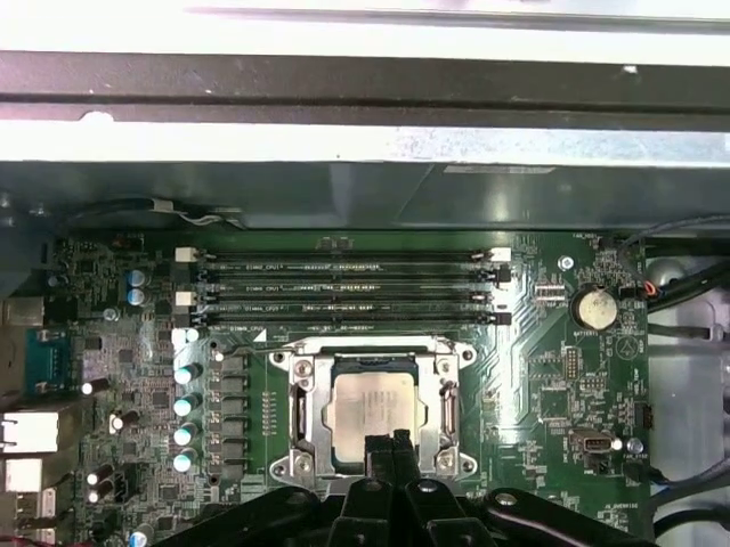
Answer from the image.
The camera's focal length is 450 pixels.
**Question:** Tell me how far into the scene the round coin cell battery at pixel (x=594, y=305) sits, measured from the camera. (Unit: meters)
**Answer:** Depth: 0.227 m.

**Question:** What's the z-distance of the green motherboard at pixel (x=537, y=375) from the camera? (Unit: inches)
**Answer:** It's 9.1 in away.

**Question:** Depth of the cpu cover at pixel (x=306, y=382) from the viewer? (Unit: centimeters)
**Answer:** Close to 22.1 cm.

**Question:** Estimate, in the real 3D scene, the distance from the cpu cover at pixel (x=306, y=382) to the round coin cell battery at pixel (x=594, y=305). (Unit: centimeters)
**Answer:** Around 14.9 cm.

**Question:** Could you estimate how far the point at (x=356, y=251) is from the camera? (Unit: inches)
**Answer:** 8.9 in or so.

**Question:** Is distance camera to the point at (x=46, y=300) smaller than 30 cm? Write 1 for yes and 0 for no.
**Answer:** 1

